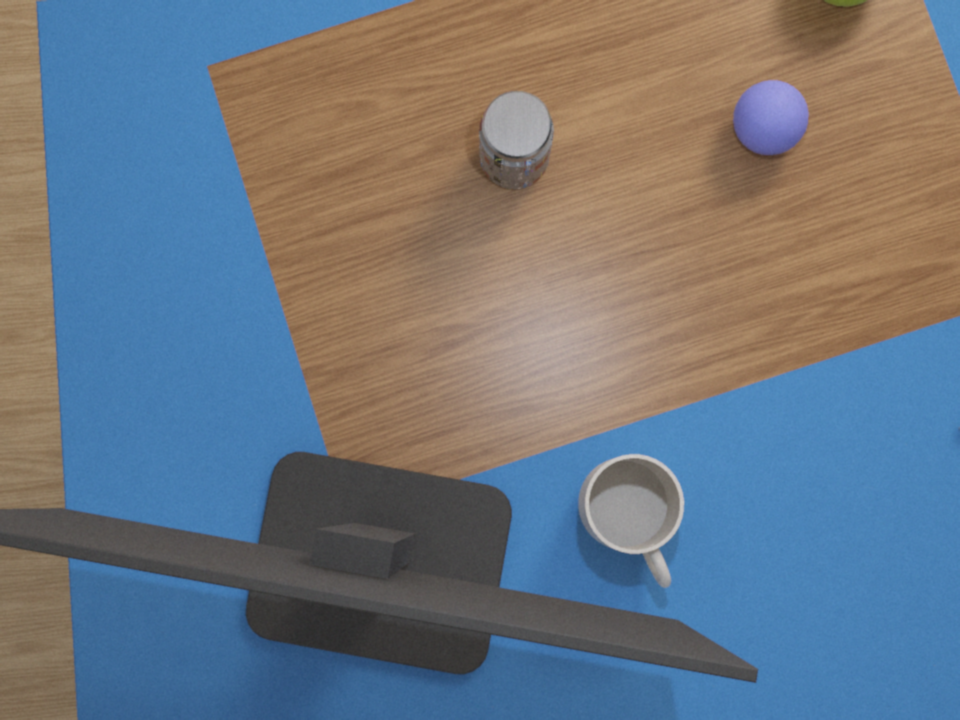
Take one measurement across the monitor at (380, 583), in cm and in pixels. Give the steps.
Real size: about 16.9 cm
Endpoints: (367, 657), (401, 469)
Size in pixels = sqrt((401 - 367)^2 + (657 - 469)^2) = 191 px
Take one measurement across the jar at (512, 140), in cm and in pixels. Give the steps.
Real size: about 6.2 cm
Endpoints: (479, 140), (552, 140)
Size in pixels = 552 - 479 = 73 px
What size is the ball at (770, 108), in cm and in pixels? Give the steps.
Real size: about 6.5 cm
Endpoints: (770, 80), (770, 154)
Size in pixels = 154 - 80 = 74 px
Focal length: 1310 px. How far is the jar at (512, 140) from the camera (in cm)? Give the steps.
Distance from the camera = focal length * real size / size in pixels = 1310 * 6.2 / 73 = 111.3 cm
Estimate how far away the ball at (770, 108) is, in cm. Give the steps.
Distance from the camera = focal length * real size / size in pixels = 1310 * 6.5 / 74 = 115.1 cm
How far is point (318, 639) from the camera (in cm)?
116.1
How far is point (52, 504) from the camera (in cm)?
187.3
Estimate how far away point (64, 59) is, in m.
1.230
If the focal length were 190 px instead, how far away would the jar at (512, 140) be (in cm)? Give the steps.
Distance from the camera = focal length * real size / size in pixels = 190 * 6.2 / 73 = 16.1 cm
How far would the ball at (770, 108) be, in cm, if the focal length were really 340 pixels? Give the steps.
Distance from the camera = focal length * real size / size in pixels = 340 * 6.5 / 74 = 29.9 cm
